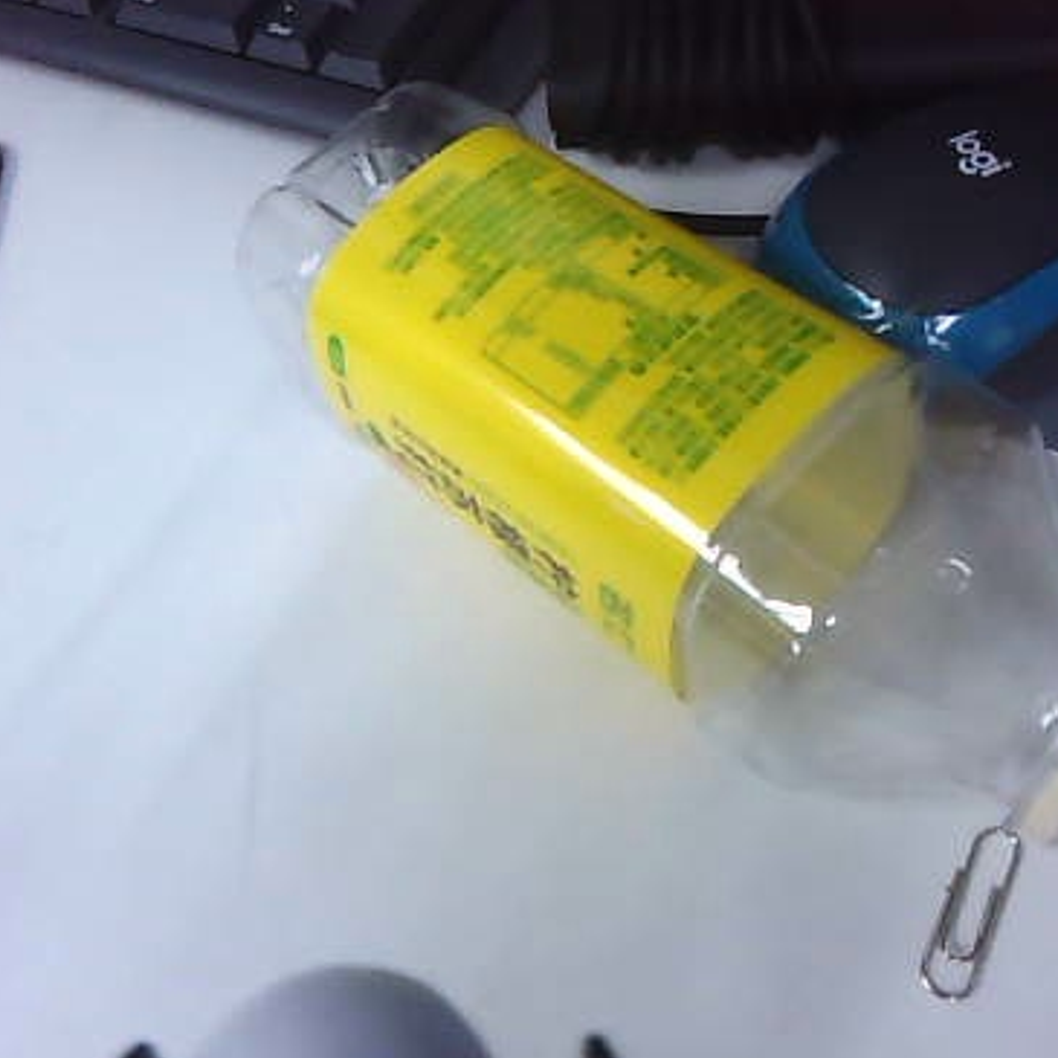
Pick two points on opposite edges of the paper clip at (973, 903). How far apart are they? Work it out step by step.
True size ≈ 2.8 cm
Edge pixels: (941, 998), (1001, 826)
Apparent size = sqrt((1001 - 941)^2 + (998 - 826)^2) = 182 px
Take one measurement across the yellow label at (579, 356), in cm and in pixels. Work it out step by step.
True size ≈ 5.7 cm
Edge pixels: (472, 519), (667, 224)
Apparent size = sqrt((667 - 472)^2 + (519 - 224)^2) = 354 px
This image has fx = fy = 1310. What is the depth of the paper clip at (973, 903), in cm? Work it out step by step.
Depth = focal length * true size / apparent size = 1310 * 2.8 / 182 = 20.2 cm
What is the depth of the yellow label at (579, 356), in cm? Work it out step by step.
Depth = focal length * true size / apparent size = 1310 * 5.7 / 354 = 21.1 cm
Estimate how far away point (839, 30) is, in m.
0.27
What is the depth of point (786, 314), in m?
0.20
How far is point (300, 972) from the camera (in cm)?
21.7
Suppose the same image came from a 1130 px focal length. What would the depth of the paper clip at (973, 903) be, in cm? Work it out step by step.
Depth = focal length * true size / apparent size = 1130 * 2.8 / 182 = 17.4 cm
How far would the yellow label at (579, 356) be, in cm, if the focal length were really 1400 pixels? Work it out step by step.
Depth = focal length * true size / apparent size = 1400 * 5.7 / 354 = 22.5 cm
